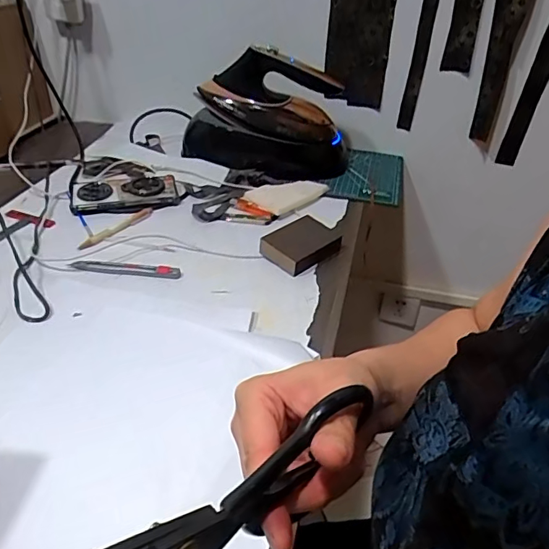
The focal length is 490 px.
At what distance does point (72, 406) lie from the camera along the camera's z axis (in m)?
0.474

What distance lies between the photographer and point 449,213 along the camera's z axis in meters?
1.023

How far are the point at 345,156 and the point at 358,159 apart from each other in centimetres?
5.8

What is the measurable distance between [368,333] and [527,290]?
0.963m

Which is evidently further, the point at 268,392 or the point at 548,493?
the point at 268,392

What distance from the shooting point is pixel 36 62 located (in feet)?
2.812

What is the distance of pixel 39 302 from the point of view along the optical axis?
572 mm

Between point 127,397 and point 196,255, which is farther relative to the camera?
point 196,255

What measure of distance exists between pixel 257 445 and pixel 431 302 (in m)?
0.974

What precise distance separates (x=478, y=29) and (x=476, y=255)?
0.431 metres

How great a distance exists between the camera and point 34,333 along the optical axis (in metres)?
0.550

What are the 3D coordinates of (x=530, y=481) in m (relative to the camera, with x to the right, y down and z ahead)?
(0.093, 0.075, 0.178)

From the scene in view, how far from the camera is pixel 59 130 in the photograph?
1.060 meters

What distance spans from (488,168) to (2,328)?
889mm

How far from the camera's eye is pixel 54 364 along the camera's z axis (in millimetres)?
517

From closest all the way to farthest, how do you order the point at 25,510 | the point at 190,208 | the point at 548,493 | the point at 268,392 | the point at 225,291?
the point at 548,493, the point at 268,392, the point at 25,510, the point at 225,291, the point at 190,208

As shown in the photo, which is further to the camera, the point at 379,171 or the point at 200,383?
the point at 379,171

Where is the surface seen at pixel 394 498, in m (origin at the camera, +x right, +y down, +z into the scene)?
(0.067, 0.125, 0.272)

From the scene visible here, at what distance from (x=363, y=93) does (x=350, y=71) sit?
0.156ft

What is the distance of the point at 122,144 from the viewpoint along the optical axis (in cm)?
94.6

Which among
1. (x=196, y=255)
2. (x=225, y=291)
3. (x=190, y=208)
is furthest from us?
(x=190, y=208)

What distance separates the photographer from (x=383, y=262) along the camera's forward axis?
1.150 meters

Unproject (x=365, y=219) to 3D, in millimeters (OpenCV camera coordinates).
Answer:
(149, -91, 805)
